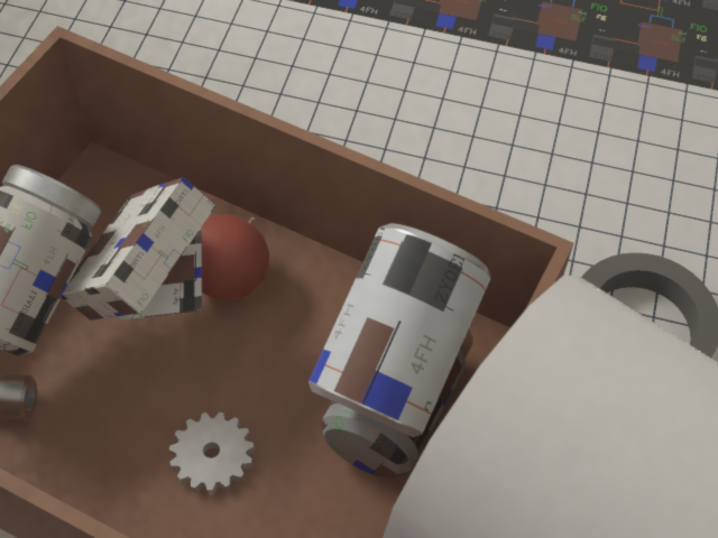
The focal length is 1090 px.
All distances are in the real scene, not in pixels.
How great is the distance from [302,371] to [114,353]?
134 mm

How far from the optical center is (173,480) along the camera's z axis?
72.8 centimetres

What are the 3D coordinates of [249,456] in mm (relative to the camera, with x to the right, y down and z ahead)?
(-74, 127, 737)

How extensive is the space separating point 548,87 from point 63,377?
18.15 inches

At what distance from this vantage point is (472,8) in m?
2.010

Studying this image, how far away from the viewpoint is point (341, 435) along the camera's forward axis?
2.284 ft

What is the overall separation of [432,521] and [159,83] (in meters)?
0.541

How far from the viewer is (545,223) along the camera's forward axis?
2.783 ft

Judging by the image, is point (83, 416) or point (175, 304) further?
point (83, 416)

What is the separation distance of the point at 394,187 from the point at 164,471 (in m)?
0.244

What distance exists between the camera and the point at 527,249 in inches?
27.90

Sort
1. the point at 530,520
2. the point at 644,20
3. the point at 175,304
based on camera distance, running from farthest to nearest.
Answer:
the point at 644,20, the point at 175,304, the point at 530,520

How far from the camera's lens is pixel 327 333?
790mm

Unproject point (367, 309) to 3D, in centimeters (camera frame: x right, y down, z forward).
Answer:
(0.5, 2.3, 62.6)

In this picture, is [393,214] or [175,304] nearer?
[175,304]

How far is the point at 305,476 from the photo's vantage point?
730 millimetres

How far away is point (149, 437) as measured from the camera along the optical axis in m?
0.744
